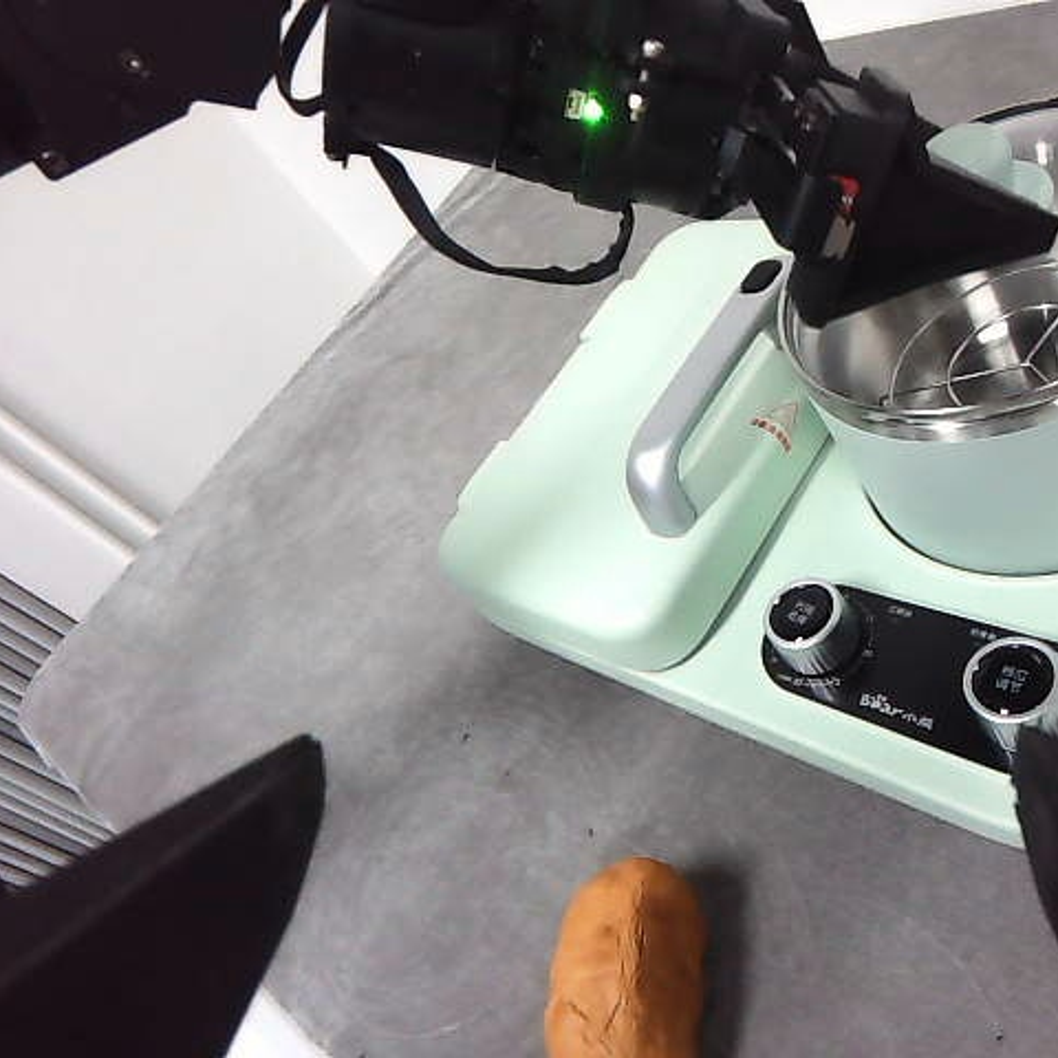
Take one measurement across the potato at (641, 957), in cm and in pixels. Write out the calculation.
True size ≈ 5.6 cm
Endpoints: (554, 957), (702, 957)
Apparent size = 702 - 554 = 148 px
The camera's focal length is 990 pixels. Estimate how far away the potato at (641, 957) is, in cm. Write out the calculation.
Distance = focal length × true size / apparent size = 990 × 5.6 / 148 = 37.5 cm
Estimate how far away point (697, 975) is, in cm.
38.3
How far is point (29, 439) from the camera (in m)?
1.37
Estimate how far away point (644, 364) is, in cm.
50.7
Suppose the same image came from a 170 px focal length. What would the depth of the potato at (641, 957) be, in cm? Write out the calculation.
Distance = focal length × true size / apparent size = 170 × 5.6 / 148 = 6.4 cm
